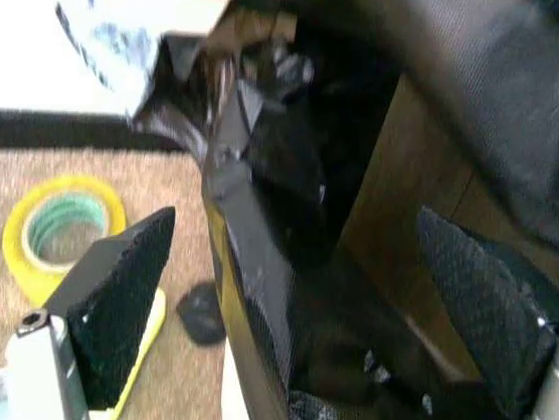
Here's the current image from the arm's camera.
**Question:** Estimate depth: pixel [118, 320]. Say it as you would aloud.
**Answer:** Three inches

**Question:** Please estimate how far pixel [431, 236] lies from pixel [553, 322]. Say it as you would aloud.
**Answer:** Two inches

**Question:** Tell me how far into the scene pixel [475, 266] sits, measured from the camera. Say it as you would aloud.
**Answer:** Four inches

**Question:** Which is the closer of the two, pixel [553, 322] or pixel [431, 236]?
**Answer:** Pixel [553, 322]

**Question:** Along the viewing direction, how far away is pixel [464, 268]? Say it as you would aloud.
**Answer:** Four inches

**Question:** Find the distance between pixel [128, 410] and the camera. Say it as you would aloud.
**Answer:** Thirteen inches

